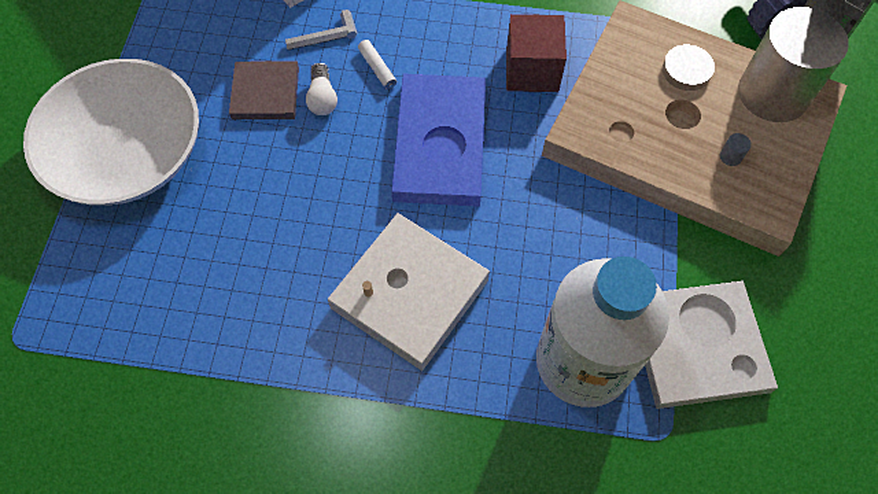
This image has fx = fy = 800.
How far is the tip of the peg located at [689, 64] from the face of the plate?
0.8 cm
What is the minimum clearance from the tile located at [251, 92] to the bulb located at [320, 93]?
1.0 cm
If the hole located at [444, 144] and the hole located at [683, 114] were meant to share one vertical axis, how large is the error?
17.3 cm
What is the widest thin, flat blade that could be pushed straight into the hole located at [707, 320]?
3.7 cm
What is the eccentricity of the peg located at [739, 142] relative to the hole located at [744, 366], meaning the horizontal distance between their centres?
15.0 cm
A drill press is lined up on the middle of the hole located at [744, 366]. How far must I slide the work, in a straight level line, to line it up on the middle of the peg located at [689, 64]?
22.3 cm
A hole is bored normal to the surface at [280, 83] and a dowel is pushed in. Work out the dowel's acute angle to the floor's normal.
0 deg
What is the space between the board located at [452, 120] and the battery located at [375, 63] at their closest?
0.5 cm
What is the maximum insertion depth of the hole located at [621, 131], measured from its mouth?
0.4 cm
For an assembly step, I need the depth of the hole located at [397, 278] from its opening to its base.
1.3 cm
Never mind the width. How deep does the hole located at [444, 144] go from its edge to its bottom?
0.5 cm
